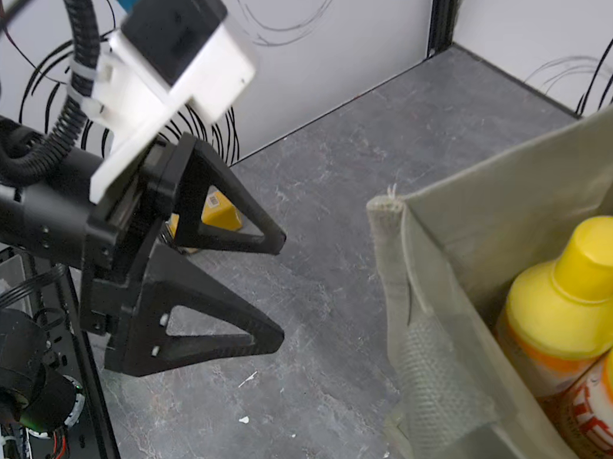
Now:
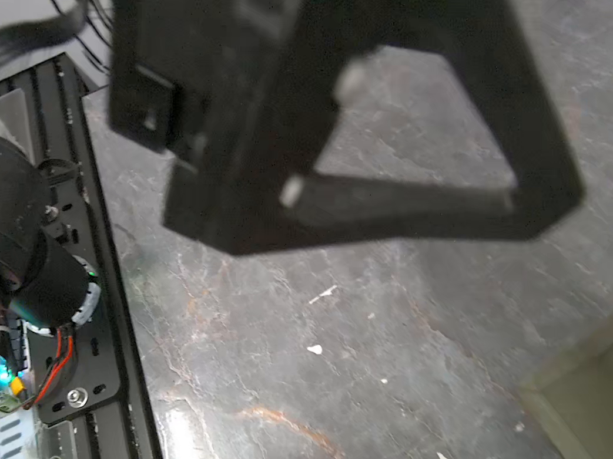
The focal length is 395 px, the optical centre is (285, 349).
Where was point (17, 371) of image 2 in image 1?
out of view
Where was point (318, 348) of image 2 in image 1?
[246, 419]
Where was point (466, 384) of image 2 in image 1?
[349, 430]
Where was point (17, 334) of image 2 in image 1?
[21, 441]
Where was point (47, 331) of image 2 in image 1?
[45, 434]
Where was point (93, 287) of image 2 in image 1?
[79, 397]
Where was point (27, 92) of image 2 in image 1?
[24, 256]
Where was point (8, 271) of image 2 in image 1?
[21, 396]
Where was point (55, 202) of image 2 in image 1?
[49, 338]
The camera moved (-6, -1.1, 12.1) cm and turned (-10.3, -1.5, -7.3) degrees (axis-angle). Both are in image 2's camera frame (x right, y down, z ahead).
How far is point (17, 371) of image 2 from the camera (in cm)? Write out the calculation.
Same point in image 1: out of view, so can't triangulate
Depth ≈ 32.1 cm
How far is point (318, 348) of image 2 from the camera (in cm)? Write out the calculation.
Same point in image 1: (246, 419)
Lens distortion: small
With the camera's turn undone = (246, 419) rotated by (10.3, 1.5, 7.3) degrees = (253, 343)
Parallax in x = 253 - 318 = -65 px
Pixels from centre = 253 - 285 = -32 px
Depth = (focal length * move right - pixels from centre * move ahead) / parallax = (395 * (-6) - (-32) * 12.1) / (-65) = (-2370 - (-387.2)) / (-65) = -1982.8 / (-65) = 30.5 cm
